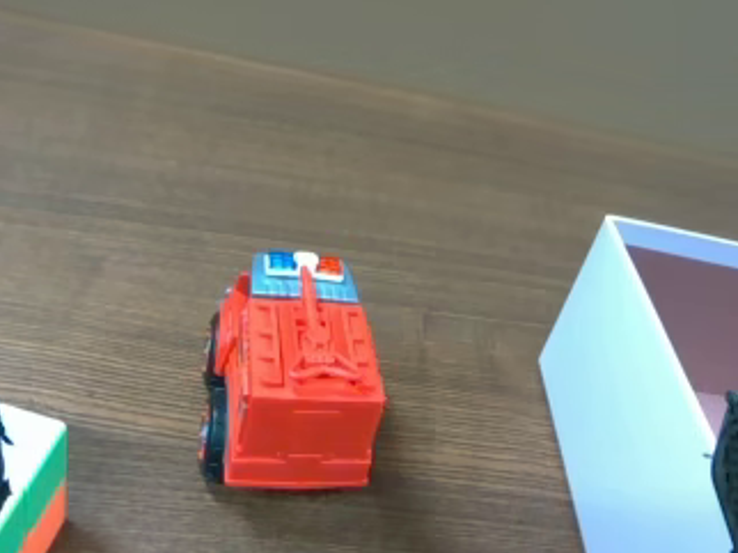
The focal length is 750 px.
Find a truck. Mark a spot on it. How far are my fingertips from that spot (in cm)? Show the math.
Where the fingertips would meet: at (356, 431), depth ≈ 9.5 cm
Truck: at (294, 375), depth ≈ 24.3 cm
Ahead = object depth − fingertip depth = 24.3 − 9.5 = 14.8 cm
Right of the fingertips ≈ -2.2 cm
Down from the fingertips ≈ 3.4 cm
Distance = √(ahead² + right² + down²) = √(14.8² + (-2.2)² + 3.4²) = 15.3 cm
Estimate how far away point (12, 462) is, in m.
0.212
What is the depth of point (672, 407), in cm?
24.4
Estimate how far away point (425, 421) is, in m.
0.324
